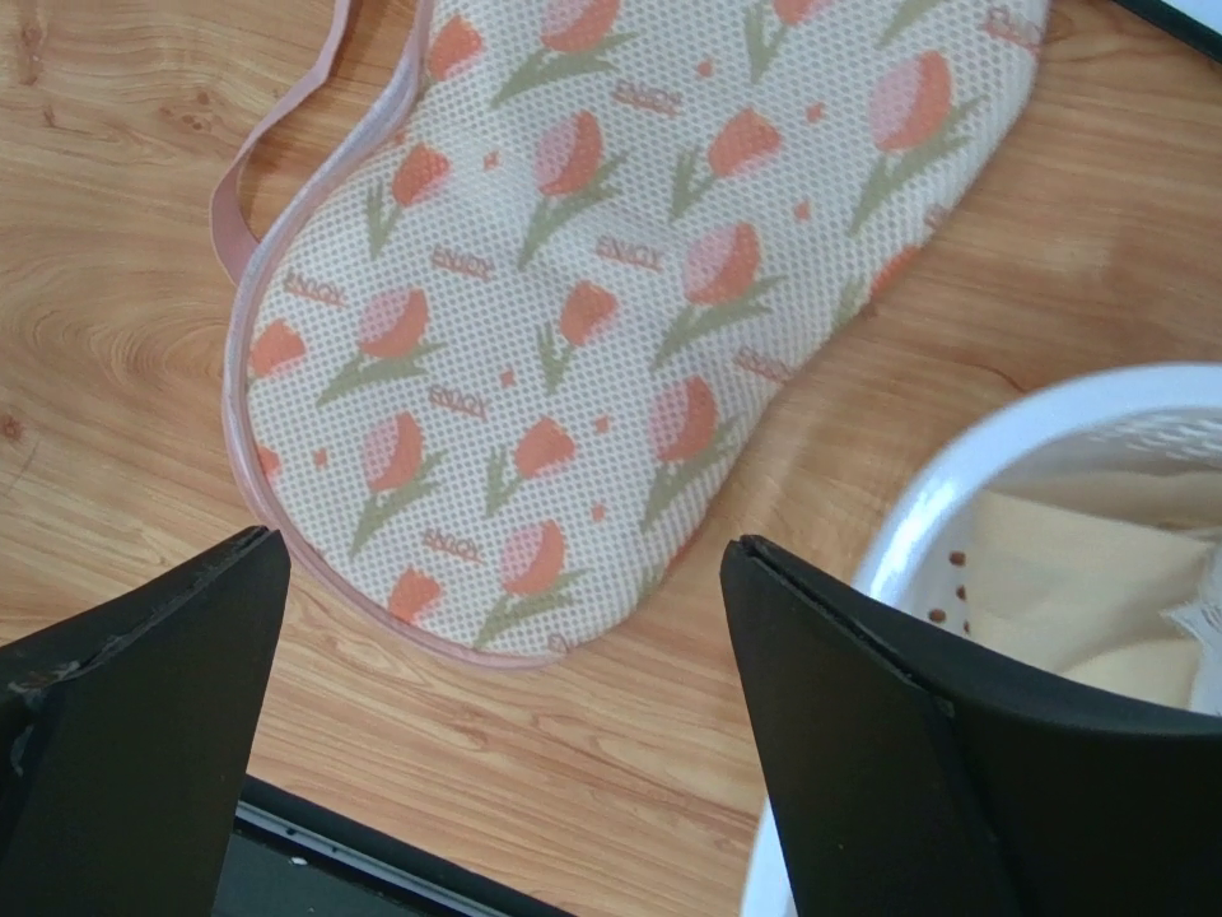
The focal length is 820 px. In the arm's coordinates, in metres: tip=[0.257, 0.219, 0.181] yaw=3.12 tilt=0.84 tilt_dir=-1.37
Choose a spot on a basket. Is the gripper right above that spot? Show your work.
Basket: at (1039, 410)
Where the gripper would land: (603, 478)
Gap right in the picture: about 0.113 m
Gap up in the picture: about 0.024 m
Picture right, in the arm's axes = (cos(yaw), sin(yaw)) = (cos(3.12), sin(3.12)) = (-1.000, 0.022)
Picture up, in the arm's axes = (-sin(yaw), cos(yaw)) = (-0.022, -1.000)
Move = gap right * picture right + gap up * picture up = 0.113 * (-1.000, 0.022) + 0.024 * (-0.022, -1.000) = (-0.114, -0.022) m
Target = tip + move = (0.257, 0.219) + (-0.114, -0.022) = (0.143, 0.197) m
Length of the move = sqrt((-0.114)^2 + (-0.022)^2) = 0.116 m
Lined up (within 0.02 m)? 0.116 >= 0.02, so no
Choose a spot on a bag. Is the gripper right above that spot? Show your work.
Bag: at (598, 287)
Where the gripper would land: (603, 478)
Gap right in the picture: about 0.000 m
Gap up in the picture: about 0.065 m
Picture right, in the arm's axes = (cos(yaw), sin(yaw)) = (cos(3.12), sin(3.12)) = (-1.000, 0.022)
Picture up, in the arm's axes = (-sin(yaw), cos(yaw)) = (-0.022, -1.000)
Move = gap right * picture right + gap up * picture up = 0.000 * (-1.000, 0.022) + 0.065 * (-0.022, -1.000) = (-0.001, -0.065) m
Target = tip + move = (0.257, 0.219) + (-0.001, -0.065) = (0.256, 0.154) m
Length of the move = sqrt((-0.001)^2 + (-0.065)^2) = 0.065 m
Lined up (within 0.02 m)? 0.065 >= 0.02, so no
